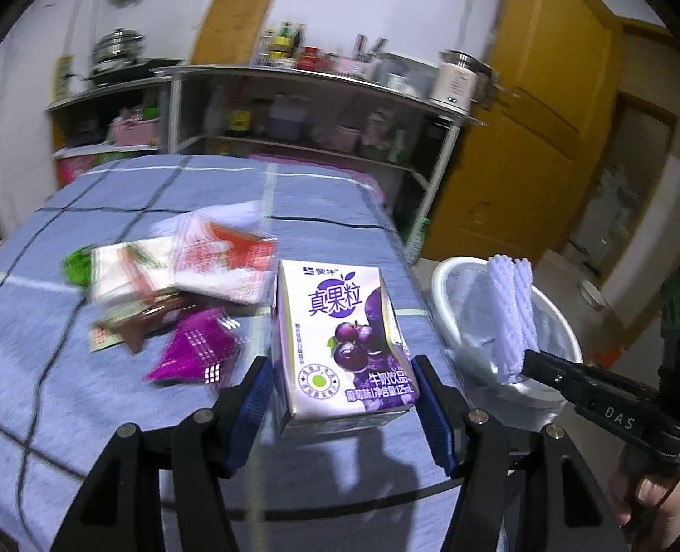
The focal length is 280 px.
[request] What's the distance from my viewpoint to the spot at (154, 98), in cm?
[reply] Maybe 69.7cm.
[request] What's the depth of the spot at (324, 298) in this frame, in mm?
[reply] I'd estimate 114mm.
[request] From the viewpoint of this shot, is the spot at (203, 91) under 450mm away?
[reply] No.
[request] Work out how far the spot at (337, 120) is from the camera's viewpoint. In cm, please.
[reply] Depth: 121.0cm.
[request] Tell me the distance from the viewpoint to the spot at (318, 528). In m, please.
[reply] Looks like 0.101m.
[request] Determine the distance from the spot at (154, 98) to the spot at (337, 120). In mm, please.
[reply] Approximately 843mm.
